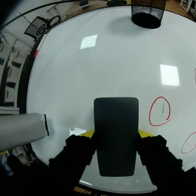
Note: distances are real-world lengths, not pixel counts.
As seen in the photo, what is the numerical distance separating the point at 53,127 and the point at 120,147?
175 mm

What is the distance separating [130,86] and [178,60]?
0.406 feet

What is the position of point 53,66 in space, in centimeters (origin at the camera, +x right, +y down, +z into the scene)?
(-13.4, -8.8, 21.1)

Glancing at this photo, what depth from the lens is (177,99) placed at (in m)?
0.103

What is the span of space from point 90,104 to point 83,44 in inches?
5.81

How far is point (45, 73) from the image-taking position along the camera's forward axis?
0.723 ft

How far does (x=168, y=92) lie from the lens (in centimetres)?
11.1

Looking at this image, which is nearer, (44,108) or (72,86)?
(72,86)

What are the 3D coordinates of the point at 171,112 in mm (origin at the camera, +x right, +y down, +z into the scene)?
(123, 26, 106)

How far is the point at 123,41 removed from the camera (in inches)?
5.84

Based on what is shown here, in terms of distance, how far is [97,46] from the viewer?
6.61 inches

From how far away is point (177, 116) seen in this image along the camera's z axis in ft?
0.329

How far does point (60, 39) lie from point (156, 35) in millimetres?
286

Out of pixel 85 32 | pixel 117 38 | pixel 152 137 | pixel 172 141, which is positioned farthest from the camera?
pixel 85 32

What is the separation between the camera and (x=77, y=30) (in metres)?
0.204

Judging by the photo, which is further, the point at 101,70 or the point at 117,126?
the point at 101,70

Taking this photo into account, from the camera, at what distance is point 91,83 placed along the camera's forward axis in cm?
16.1

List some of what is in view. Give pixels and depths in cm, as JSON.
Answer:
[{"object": "eraser", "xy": [115, 122], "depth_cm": 8.7}]
